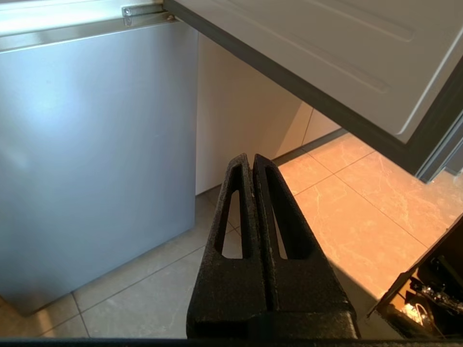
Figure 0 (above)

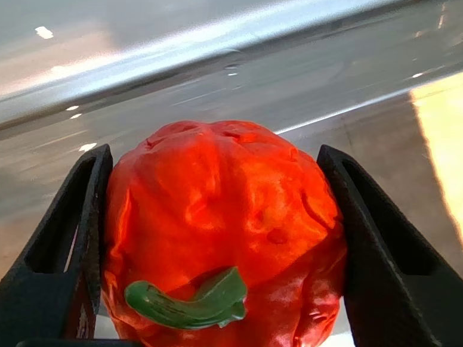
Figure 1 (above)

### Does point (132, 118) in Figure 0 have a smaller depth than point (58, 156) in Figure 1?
No

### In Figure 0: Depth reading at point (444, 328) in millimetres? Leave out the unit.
961

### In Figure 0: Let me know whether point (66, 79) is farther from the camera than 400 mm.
Yes

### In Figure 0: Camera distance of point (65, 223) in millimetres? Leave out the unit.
779

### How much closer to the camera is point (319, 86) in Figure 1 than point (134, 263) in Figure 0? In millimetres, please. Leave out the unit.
779

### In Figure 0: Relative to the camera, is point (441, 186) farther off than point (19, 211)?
Yes

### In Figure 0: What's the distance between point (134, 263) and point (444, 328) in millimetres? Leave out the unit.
1020

